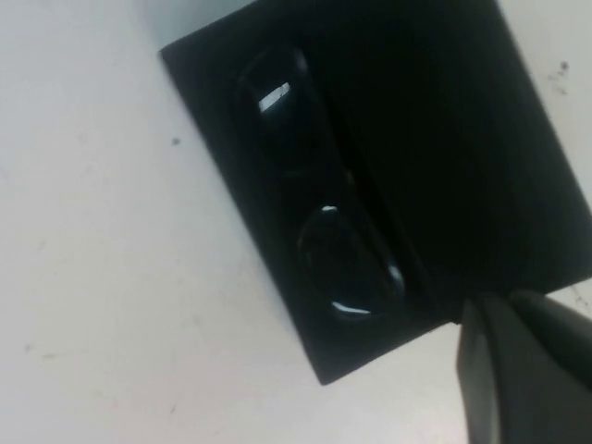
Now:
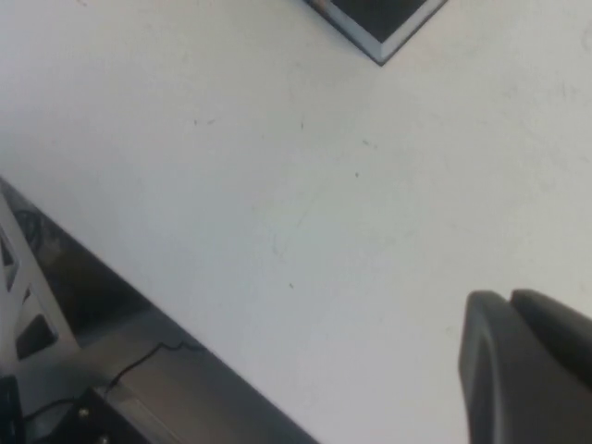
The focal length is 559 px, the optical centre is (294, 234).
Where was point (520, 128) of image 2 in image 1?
out of view
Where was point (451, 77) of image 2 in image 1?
[381, 418]
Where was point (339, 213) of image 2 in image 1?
out of view
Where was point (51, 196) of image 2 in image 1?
out of view
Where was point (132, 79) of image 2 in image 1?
out of view
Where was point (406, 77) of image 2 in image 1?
[325, 395]
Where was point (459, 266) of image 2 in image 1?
out of view
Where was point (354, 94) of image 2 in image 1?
[252, 391]
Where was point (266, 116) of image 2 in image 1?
[125, 375]
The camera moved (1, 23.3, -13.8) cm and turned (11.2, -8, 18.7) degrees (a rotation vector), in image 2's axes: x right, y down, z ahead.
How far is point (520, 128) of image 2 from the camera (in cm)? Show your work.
In image 1: out of view, so can't triangulate
Depth by eye ≈ 38.6 cm
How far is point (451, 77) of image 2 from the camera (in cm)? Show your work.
In image 1: (381, 418)
Lens distortion: small
Without the rotation = (381, 418) rotated by (-11.2, 8, -18.7) degrees = (555, 500)
Disparity in y = 500 - 77 = 423 px
Pixels from centre = 500 - 234 = 266 px
Depth = (focal length · move down - pixels from centre · move ahead) / disparity = (559 · 23.3 - 266 · (-13.8)) / 423 = (13024.7 - (-3670.8)) / 423 = 16695.5 / 423 = 39.5 cm
